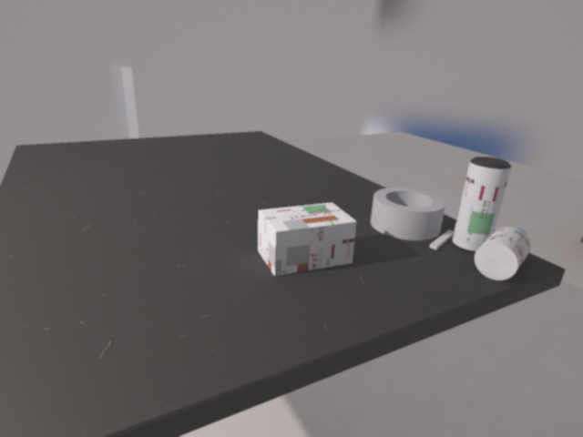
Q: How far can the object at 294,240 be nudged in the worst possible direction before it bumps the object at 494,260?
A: 16.0 cm.
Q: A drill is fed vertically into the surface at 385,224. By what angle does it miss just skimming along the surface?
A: 0 degrees.
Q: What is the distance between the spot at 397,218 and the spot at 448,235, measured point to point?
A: 9.0 cm.
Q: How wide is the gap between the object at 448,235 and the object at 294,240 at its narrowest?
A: 13.8 cm.
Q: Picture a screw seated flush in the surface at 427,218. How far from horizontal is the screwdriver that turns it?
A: 0 degrees.
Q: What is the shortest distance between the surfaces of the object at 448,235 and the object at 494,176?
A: 0.6 cm.
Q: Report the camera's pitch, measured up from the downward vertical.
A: 67 degrees.
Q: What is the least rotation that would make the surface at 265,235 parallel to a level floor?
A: 90 degrees.
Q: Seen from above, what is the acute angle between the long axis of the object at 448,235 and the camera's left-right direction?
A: 49 degrees.
